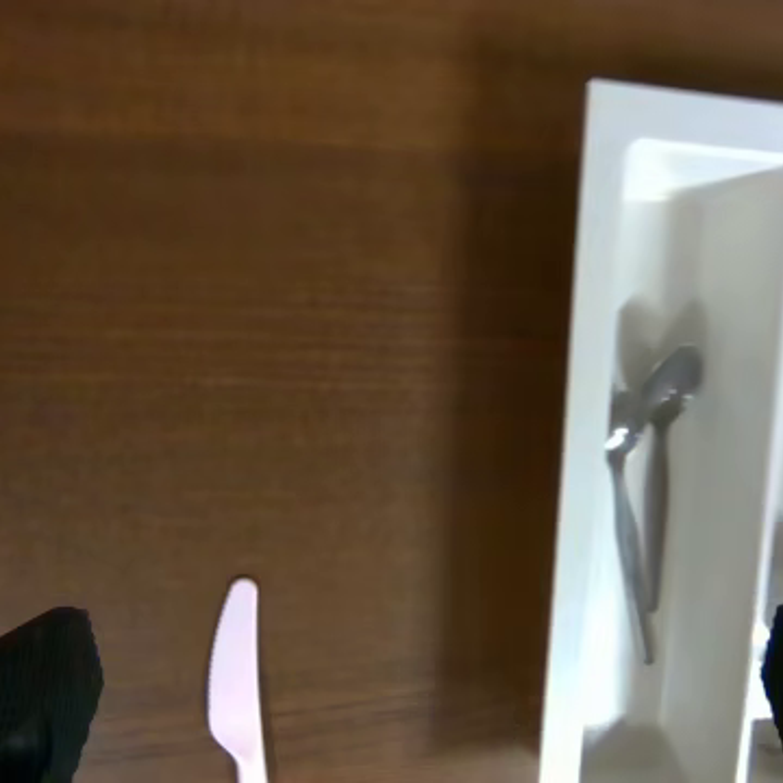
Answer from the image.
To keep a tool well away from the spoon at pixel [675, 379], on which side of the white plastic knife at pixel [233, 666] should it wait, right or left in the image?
left

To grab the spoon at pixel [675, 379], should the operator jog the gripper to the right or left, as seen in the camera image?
right

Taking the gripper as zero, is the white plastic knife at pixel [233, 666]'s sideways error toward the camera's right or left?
left

